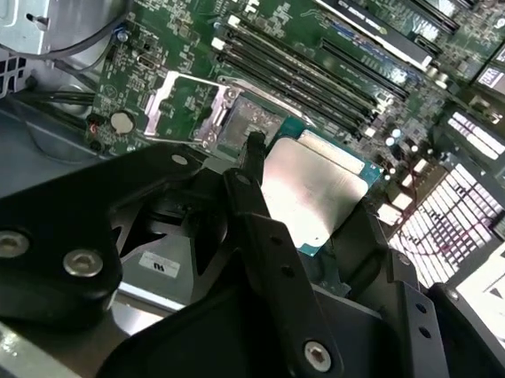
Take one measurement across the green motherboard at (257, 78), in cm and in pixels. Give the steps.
Real size ≈ 32.4 cm
Endpoints: (101, 78), (472, 78)
Apparent size = 472 - 101 = 371 px
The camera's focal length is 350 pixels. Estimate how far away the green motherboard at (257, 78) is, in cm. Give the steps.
Depth = focal length × real size / apparent size = 350 × 32.4 / 371 = 30.6 cm
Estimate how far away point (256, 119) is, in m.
0.322
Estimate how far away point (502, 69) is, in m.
0.279
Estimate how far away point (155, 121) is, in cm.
28.1
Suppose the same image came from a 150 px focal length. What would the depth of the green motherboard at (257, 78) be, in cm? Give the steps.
Depth = focal length × real size / apparent size = 150 × 32.4 / 371 = 13.1 cm
